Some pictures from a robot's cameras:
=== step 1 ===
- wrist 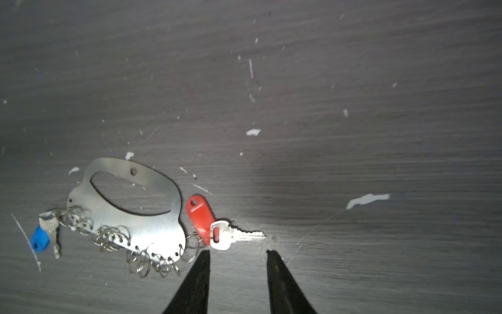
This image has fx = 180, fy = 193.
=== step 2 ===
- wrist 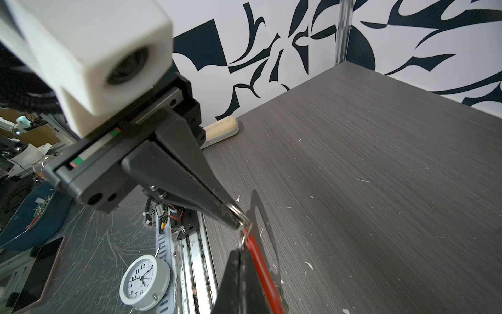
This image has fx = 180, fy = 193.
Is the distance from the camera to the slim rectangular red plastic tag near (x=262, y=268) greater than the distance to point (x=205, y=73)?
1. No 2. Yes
1.
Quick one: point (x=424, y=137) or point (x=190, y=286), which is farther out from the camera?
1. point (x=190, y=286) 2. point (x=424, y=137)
2.
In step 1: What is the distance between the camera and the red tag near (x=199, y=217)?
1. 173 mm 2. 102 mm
1.
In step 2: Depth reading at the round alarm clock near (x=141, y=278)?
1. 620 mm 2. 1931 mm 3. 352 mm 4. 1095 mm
3.
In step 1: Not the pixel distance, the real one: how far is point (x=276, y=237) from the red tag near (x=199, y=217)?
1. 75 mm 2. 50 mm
1.
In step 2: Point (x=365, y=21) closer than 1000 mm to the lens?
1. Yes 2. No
1.
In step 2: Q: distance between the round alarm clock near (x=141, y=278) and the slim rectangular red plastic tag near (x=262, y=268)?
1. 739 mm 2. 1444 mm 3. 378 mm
3.
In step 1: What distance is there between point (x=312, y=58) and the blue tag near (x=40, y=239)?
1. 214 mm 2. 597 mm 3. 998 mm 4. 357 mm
4.
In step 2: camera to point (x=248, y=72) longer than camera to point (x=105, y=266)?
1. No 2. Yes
2.
